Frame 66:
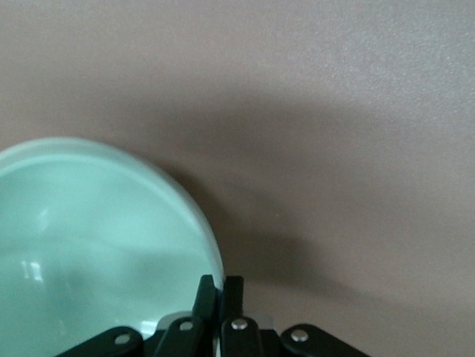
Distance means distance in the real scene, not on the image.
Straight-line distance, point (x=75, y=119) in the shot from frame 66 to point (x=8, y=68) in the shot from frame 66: 4.8 cm.
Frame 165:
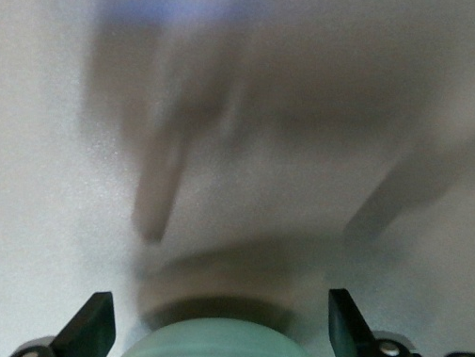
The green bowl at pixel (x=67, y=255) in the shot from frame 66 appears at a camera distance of 20.2 cm.
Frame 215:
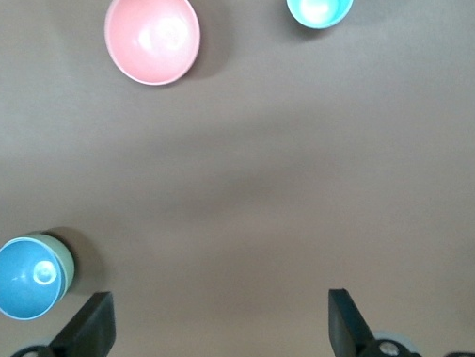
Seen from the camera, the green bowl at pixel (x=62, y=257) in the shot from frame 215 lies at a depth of 63.1 cm.
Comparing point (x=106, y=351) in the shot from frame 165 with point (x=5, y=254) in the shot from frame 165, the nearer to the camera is point (x=106, y=351) in the shot from frame 165.
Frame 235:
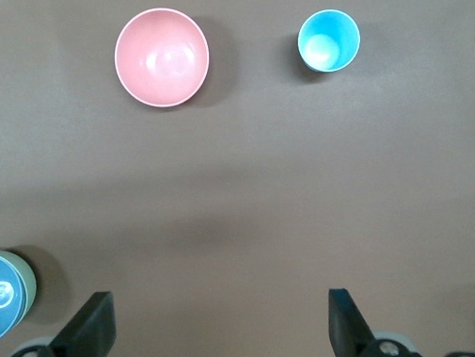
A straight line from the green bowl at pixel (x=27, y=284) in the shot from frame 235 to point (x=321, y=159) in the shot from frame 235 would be 49.6 cm long.
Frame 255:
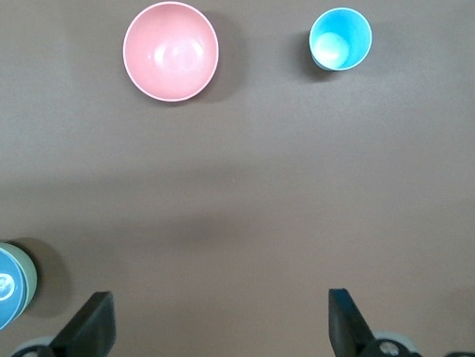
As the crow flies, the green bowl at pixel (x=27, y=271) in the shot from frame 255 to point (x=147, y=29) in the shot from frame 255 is 41.0 cm.
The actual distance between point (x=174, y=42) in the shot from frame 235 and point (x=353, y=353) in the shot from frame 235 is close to 50.5 cm.
